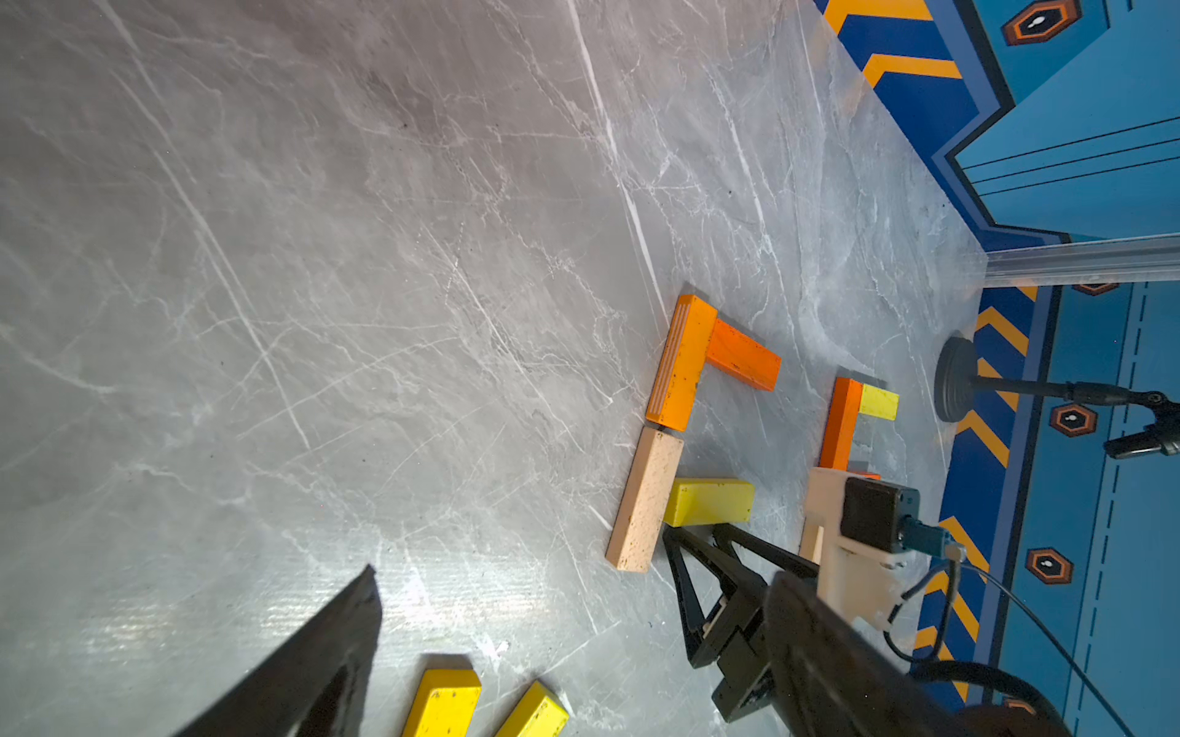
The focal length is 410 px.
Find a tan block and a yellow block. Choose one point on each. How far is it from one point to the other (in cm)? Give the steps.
Tan block: at (645, 498), depth ≈ 27.5 cm
Yellow block: at (708, 503), depth ≈ 31.3 cm
Gap across the image ≈ 5.7 cm
Depth gap = 31.3 - 27.5 = 3.8 cm
Distance = √(gap across the image² + depth gap²) = √(5.7² + 3.8²) = 6.9 cm
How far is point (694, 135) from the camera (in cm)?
29.1
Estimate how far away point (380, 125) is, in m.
0.188
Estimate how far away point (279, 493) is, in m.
0.179
